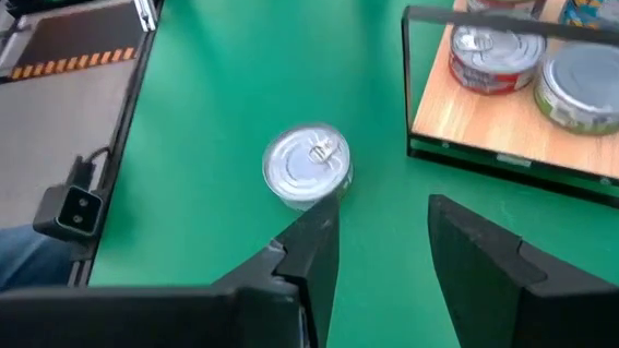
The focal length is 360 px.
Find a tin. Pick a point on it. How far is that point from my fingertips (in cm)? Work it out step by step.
Where the fingertips would meet: pixel (383, 212), depth ≈ 10.9 cm
Tin: pixel (307, 166), depth ≈ 34.1 cm
Ahead = object depth - fingertip depth = 34.1 - 10.9 = 23.2 cm
Right of the fingertips ≈ -5.1 cm
Down from the fingertips ≈ -0.5 cm
Straight-line distance = √(ahead² + right² + down²) = √(23.2² + (-5.1)² + (-0.5)²) = 23.8 cm
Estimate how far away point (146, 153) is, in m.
0.422
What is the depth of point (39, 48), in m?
2.094
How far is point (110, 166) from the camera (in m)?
0.419
